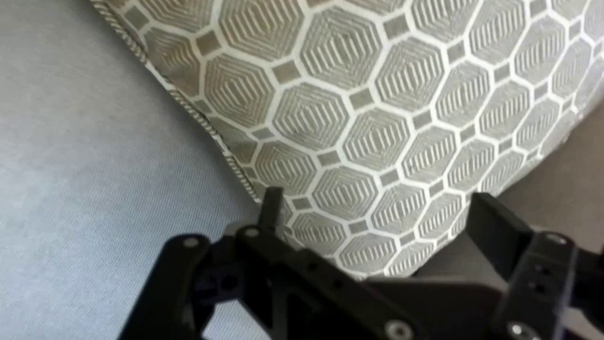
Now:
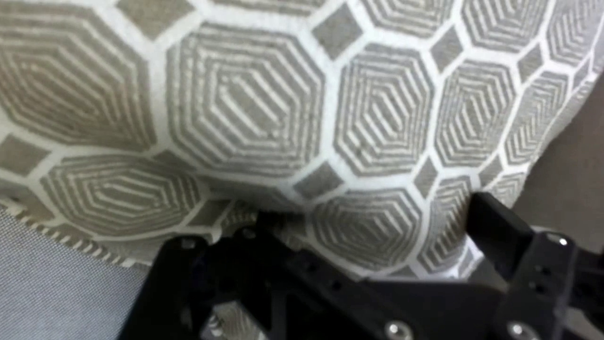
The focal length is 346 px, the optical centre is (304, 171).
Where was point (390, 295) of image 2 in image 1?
on the gripper
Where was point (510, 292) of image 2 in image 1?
on the gripper
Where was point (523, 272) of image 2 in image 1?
on the gripper
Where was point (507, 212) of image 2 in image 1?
on the gripper
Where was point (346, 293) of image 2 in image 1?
on the gripper
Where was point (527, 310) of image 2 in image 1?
on the gripper
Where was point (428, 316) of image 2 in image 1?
on the gripper
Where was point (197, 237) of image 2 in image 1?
on the gripper
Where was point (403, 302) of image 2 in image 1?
on the gripper
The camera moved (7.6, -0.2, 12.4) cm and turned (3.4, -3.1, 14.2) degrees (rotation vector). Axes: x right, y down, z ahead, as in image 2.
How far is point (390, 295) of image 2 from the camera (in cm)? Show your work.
Same point in image 1: it moves with the camera, so can't triangulate
Depth ≈ 9.0 cm
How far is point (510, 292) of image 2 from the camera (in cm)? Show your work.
Same point in image 1: it moves with the camera, so can't triangulate
Depth ≈ 8.2 cm
